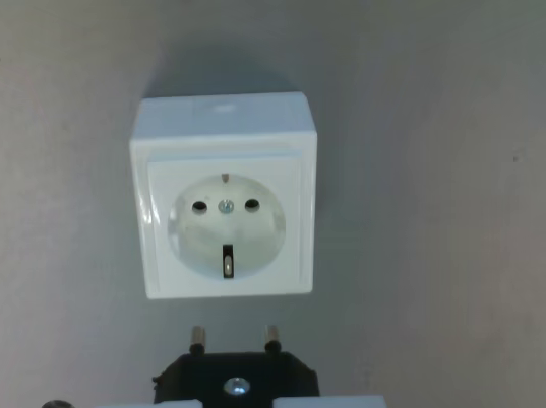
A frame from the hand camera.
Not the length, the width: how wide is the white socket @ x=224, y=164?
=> It's about 5.9 cm across.
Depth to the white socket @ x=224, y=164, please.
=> I'd say 19.9 cm.
